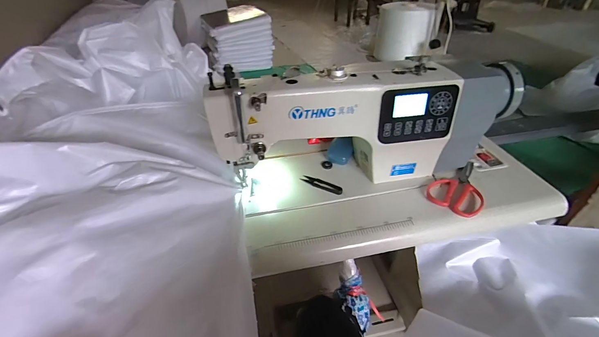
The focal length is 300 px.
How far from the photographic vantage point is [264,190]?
0.71 metres

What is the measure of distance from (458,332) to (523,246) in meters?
0.28

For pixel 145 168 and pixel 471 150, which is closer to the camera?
pixel 145 168

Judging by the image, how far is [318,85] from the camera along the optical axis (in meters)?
0.52

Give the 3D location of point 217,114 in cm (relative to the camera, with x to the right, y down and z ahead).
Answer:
(-13.5, -8.9, 49.3)

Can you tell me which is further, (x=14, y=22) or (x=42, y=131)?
(x=14, y=22)

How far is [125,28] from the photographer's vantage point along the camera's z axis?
47.43 inches

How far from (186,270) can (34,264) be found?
195 millimetres

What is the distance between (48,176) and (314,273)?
2.973 feet

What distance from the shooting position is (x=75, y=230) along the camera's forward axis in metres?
0.44

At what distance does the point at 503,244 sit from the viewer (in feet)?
2.46

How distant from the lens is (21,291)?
14.94 inches

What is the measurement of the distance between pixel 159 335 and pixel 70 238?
0.19m

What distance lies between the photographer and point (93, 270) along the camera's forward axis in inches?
16.57

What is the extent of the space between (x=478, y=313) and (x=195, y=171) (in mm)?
732

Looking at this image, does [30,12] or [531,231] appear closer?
[531,231]

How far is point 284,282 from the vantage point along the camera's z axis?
1176 mm

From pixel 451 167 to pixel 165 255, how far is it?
0.66m

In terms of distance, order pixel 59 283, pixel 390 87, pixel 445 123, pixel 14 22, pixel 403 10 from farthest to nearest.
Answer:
pixel 14 22, pixel 403 10, pixel 445 123, pixel 390 87, pixel 59 283

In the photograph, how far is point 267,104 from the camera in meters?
0.49

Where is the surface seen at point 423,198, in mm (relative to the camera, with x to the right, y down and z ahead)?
(257, 62, 619)

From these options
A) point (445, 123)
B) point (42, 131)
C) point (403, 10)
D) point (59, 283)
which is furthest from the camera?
point (403, 10)

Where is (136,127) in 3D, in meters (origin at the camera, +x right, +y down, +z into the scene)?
(-0.391, -0.098, 0.714)
